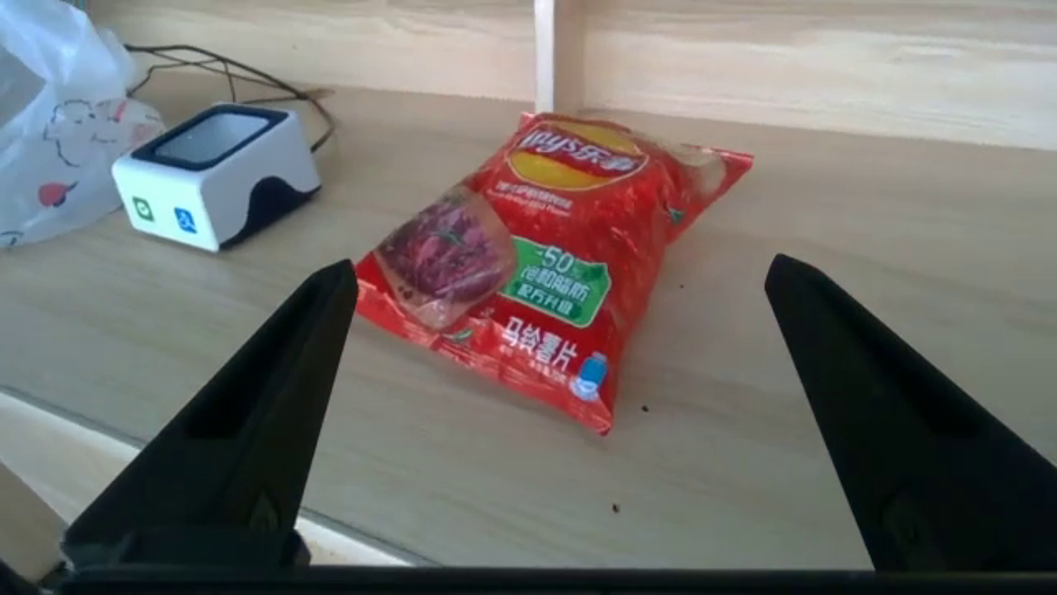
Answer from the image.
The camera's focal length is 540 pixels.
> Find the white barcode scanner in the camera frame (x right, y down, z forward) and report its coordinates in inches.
-8.5, -3.4, 14.8
